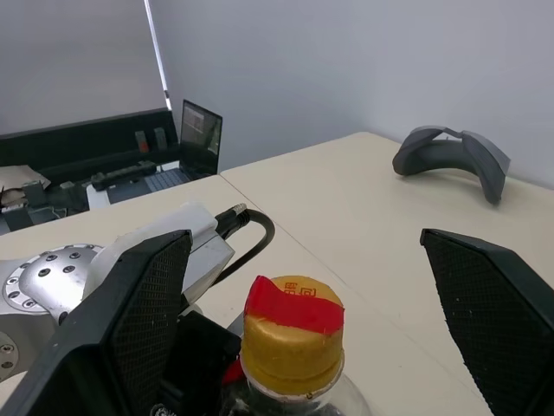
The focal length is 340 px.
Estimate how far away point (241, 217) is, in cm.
16.3
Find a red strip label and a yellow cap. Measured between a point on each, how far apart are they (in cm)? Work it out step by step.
Red strip label: pixel (303, 311), depth ≈ 9.2 cm
Yellow cap: pixel (295, 361), depth ≈ 8.5 cm
Offset in the image plane ≈ 1.1 cm
Depth offset = 9.2 - 8.5 = 0.7 cm
Distance = sqrt(offset in the image plane^2 + depth offset^2) = sqrt(1.1^2 + 0.7^2) = 1.3 cm
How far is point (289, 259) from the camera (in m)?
0.43
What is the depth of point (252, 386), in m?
0.10
